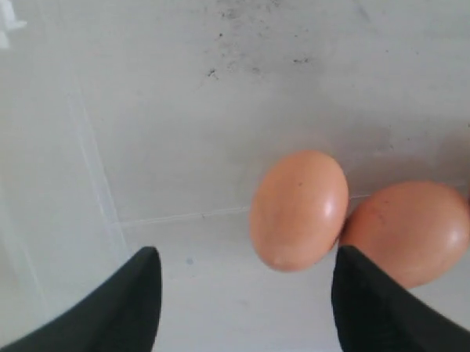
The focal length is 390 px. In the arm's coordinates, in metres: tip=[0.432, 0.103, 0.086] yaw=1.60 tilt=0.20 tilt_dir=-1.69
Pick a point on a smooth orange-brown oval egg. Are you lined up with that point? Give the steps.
Smooth orange-brown oval egg: pixel (300, 202)
Going straight down, the gripper lands at: (268, 212)
Gap right in the picture ≈ 0.013 m
Gap up in the picture ≈ 0.005 m
Picture right, in the arm's axes = (cos(yaw), sin(yaw)) = (cos(1.60), sin(1.60)) = (-0.029, 1.000)
Picture up, in the arm's axes = (-sin(yaw), cos(yaw)) = (-1.000, -0.029)
Move = gap right · picture right + gap up · picture up = 0.013 · (-0.029, 1.000) + 0.005 · (-1.000, -0.029) = (-0.005, 0.013) m
New position = tip + move = (0.432, 0.103) + (-0.005, 0.013) = (0.427, 0.116) m
Length of the move = √((-0.005)² + 0.013²) = 0.014 m
Lined up (within 0.02 m)? 0.014 < 0.02, so yes
